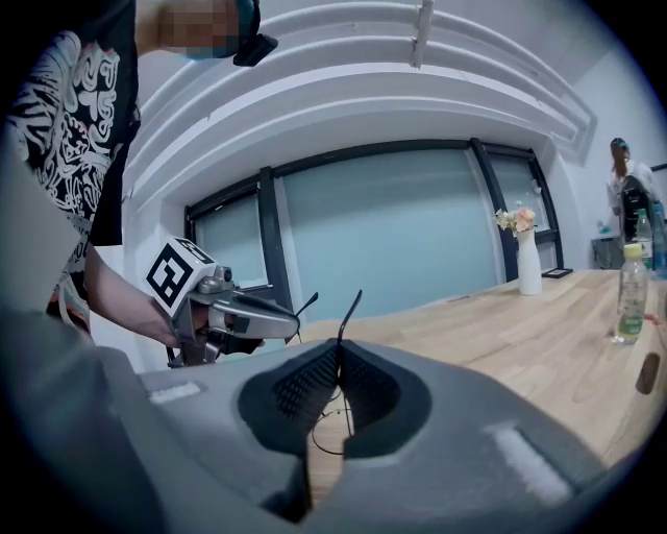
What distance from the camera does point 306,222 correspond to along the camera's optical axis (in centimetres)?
104.1

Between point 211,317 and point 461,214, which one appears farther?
point 461,214

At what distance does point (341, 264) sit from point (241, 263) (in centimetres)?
75.8

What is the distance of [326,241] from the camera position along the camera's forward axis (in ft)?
3.364

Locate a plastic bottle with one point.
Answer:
(627, 297)

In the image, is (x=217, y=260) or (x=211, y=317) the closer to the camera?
(x=211, y=317)

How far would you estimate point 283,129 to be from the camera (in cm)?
70.8

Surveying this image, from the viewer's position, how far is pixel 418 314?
0.555m

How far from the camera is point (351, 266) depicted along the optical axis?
100.6 cm

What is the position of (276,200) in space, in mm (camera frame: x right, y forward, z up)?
(-430, 1066, 468)

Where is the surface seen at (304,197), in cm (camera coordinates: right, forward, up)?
(-21.5, 104.4, 47.1)

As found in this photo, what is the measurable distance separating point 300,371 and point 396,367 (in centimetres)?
4.5

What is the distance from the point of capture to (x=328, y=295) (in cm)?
102.3

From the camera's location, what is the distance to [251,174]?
1.007m

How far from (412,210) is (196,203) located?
1.759 meters

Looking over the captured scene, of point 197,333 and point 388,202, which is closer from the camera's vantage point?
point 197,333

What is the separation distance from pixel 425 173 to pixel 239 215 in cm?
143.2

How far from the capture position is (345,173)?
3.319 feet
